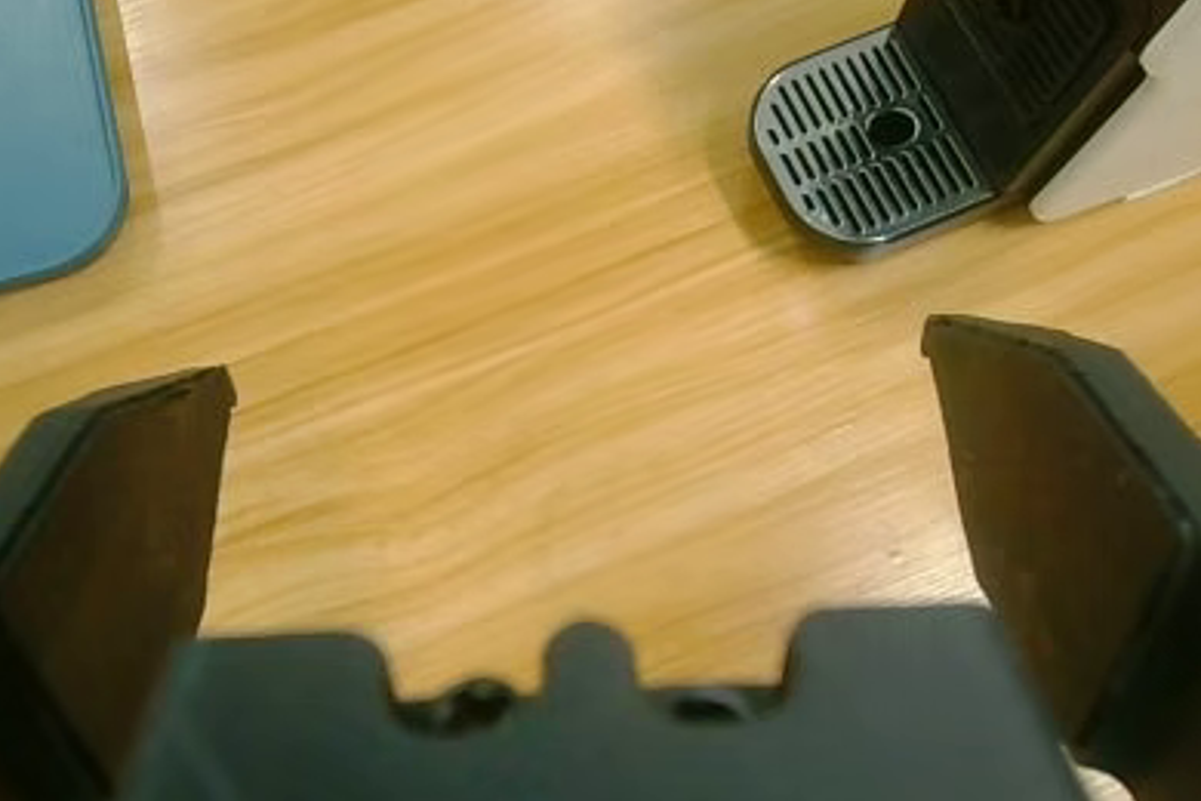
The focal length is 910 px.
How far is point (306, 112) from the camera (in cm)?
38.6
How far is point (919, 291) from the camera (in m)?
0.37
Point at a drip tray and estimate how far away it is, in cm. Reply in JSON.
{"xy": [857, 146], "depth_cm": 35.5}
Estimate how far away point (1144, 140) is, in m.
0.31
